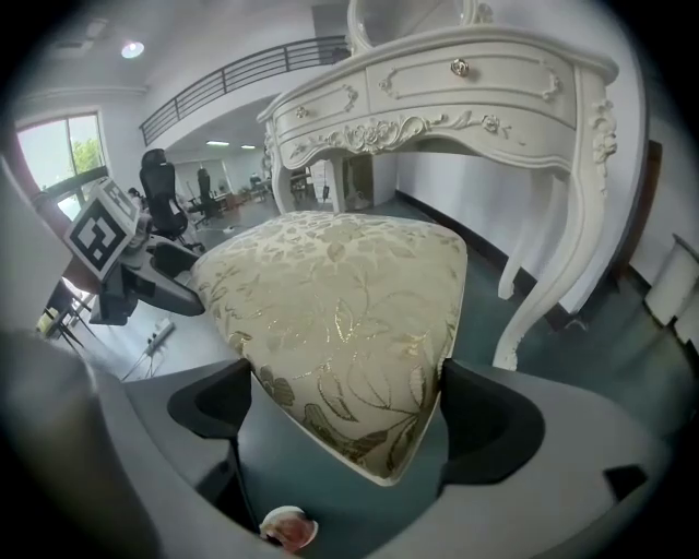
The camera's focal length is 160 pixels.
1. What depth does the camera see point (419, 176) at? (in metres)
1.50
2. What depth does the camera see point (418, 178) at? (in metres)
1.53
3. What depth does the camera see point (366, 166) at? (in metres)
1.59
